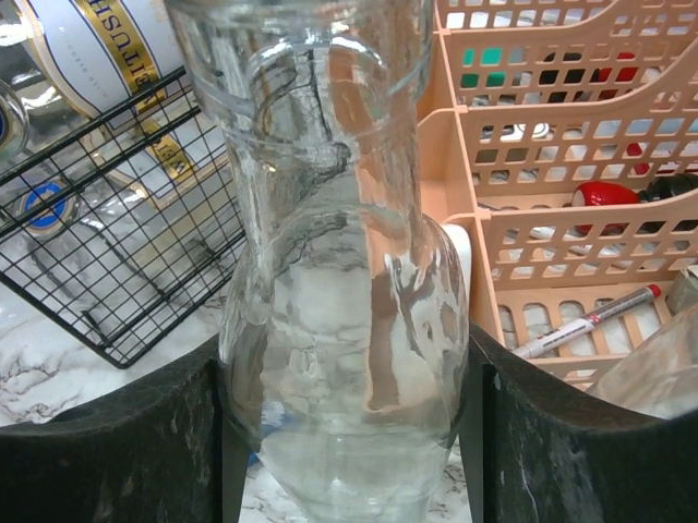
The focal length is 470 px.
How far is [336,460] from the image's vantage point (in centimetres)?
9.7

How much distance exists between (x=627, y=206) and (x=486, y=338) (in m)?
0.168

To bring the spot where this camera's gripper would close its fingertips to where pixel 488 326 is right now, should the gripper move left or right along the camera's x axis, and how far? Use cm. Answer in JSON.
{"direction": "right", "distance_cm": 6.2}

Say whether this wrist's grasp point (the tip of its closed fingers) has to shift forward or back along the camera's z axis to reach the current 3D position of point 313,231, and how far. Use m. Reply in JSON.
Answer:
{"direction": "back", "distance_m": 0.061}

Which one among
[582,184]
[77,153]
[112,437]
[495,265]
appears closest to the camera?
[112,437]

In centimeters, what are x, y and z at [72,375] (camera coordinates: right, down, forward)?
(-17.2, 7.1, 30.1)

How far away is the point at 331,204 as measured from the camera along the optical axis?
0.283 ft

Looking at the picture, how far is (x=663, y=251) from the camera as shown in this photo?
270 mm

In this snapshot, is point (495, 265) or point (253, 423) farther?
point (495, 265)

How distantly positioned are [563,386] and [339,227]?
52 mm

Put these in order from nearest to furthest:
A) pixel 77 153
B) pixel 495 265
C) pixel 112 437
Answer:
pixel 112 437
pixel 77 153
pixel 495 265

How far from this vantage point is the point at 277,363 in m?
0.093

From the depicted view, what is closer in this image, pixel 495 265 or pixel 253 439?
pixel 253 439

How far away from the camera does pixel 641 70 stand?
351 mm

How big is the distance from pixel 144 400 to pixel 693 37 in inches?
16.98

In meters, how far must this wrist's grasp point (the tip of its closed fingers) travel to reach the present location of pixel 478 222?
0.113

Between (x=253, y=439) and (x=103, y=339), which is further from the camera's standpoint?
(x=103, y=339)

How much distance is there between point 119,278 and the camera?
283 millimetres

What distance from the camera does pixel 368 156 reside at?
0.084 m

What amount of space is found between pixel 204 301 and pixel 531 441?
0.284 m

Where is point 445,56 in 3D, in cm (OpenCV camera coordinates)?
(6.4, -13.6, 30.9)

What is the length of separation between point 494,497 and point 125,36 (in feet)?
0.693

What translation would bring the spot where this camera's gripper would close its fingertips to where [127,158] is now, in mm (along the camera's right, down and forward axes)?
(-105, -68, 75)

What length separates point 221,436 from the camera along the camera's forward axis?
0.326ft

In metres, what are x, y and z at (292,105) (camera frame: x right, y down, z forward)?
(-0.009, -0.025, 0.075)

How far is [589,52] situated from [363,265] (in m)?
0.340

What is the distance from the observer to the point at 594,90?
36.6cm
